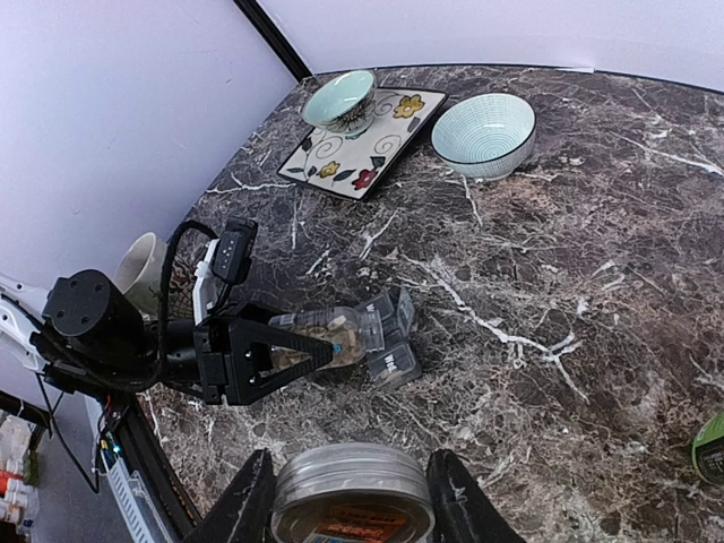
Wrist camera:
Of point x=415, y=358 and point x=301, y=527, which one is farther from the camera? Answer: point x=415, y=358
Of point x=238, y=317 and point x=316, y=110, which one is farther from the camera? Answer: point x=316, y=110
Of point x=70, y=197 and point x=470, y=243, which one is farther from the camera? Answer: point x=70, y=197
